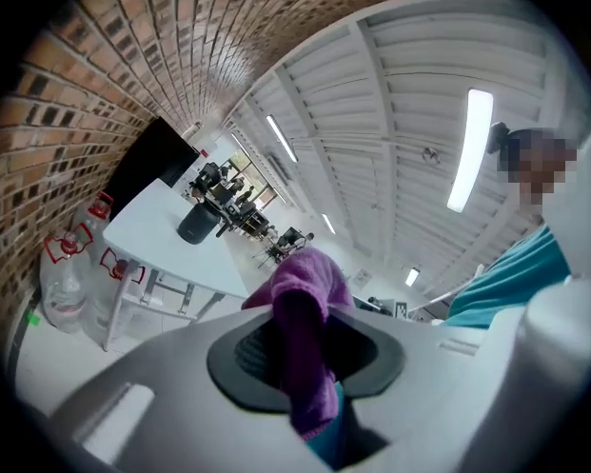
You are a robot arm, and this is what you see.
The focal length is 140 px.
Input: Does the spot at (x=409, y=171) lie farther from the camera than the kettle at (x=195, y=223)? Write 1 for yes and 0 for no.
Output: 1
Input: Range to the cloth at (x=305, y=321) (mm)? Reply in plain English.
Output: The camera sees the cloth at (x=305, y=321) at a depth of 89 mm.
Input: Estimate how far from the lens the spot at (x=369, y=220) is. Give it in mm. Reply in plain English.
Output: From the viewpoint of this photo, the spot at (x=369, y=220) is 3537 mm away.
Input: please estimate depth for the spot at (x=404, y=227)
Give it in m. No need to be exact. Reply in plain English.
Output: From the viewpoint of this photo, the spot at (x=404, y=227) is 2.63 m away.
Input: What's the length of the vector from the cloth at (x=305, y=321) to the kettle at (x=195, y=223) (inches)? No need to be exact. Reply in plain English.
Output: The straight-line distance between the cloth at (x=305, y=321) and the kettle at (x=195, y=223) is 26 in.
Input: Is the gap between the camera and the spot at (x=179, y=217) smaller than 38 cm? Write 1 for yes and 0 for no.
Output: 0
